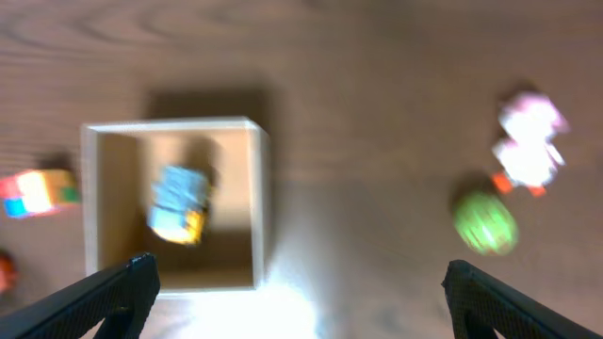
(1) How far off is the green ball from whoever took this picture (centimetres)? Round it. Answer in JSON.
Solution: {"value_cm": 36}
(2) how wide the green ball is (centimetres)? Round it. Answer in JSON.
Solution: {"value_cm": 6}
